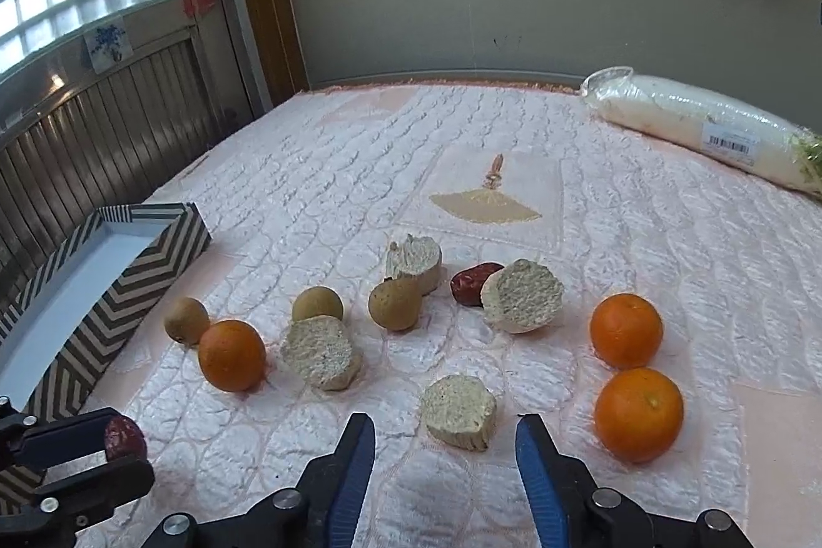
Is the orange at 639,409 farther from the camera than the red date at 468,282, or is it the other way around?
The red date.
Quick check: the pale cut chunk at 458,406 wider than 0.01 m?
Yes.
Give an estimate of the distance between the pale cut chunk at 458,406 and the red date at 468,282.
6.5 cm.
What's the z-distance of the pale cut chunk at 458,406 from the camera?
13.3 cm.
